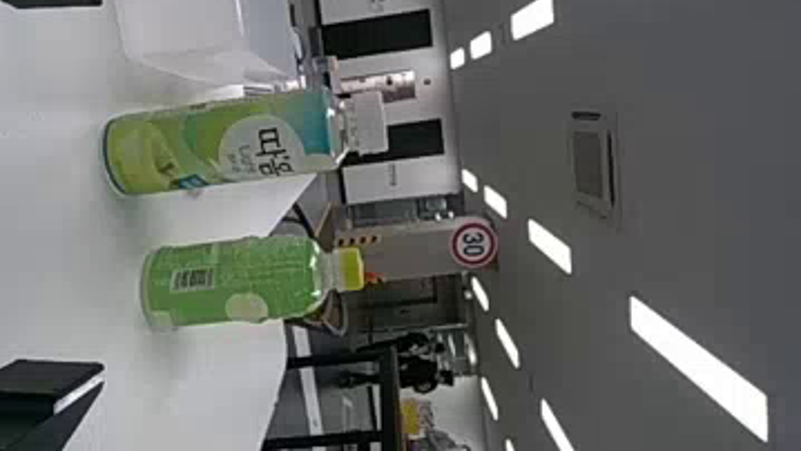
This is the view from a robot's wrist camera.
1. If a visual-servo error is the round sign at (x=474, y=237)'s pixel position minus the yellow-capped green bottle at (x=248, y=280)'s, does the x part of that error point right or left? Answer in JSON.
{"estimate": "right"}
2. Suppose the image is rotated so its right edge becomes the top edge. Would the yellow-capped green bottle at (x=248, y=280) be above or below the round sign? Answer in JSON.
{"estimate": "below"}
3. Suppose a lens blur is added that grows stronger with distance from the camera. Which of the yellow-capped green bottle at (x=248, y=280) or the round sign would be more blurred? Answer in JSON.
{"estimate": "the round sign"}
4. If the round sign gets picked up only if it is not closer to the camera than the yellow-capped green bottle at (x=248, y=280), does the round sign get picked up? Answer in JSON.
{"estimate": "yes"}
